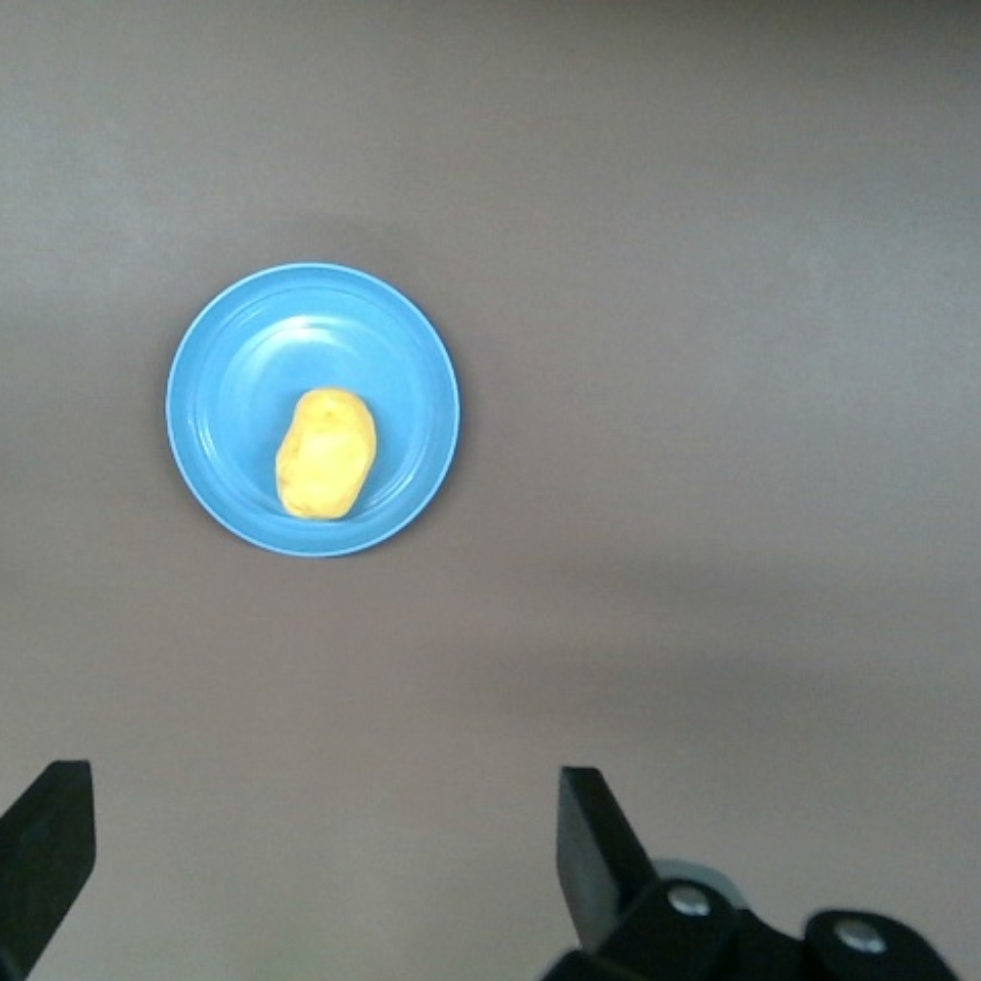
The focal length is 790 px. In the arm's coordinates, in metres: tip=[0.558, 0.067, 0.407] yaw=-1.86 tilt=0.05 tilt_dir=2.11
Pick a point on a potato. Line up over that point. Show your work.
Potato: at (328, 452)
Going straight down, the gripper lands at: (381, 496)
Gap right in the picture: about -0.034 m
Gap up in the picture: about 0.034 m
Picture right, in the arm's axes = (cos(yaw), sin(yaw)) = (cos(-1.86), sin(-1.86)) = (-0.285, -0.958)
Picture up, in the arm's axes = (-sin(yaw), cos(yaw)) = (0.958, -0.285)
Move = gap right * picture right + gap up * picture up = -0.034 * (-0.285, -0.958) + 0.034 * (0.958, -0.285) = (0.042, 0.023) m
New position = tip + move = (0.558, 0.067) + (0.042, 0.023) = (0.600, 0.090) m
Distance to move = sqrt(0.042^2 + 0.023^2) = 0.048 m
Lined up before moving (within 0.02 m)? 0.048 >= 0.02, so no
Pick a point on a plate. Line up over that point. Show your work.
Plate: at (217, 389)
Going straight down, the gripper lands at: (381, 496)
Gap right in the picture: about -0.112 m
Gap up in the picture: about 0.074 m
Picture right, in the arm's axes = (cos(yaw), sin(yaw)) = (cos(-1.86), sin(-1.86)) = (-0.285, -0.958)
Picture up, in the arm's axes = (-sin(yaw), cos(yaw)) = (0.958, -0.285)
Move = gap right * picture right + gap up * picture up = -0.112 * (-0.285, -0.958) + 0.074 * (0.958, -0.285) = (0.103, 0.086) m
New position = tip + move = (0.558, 0.067) + (0.103, 0.086) = (0.661, 0.153) m
Distance to move = sqrt(0.103^2 + 0.086^2) = 0.134 m
Lined up before moving (within 0.02 m)? 0.134 >= 0.02, so no
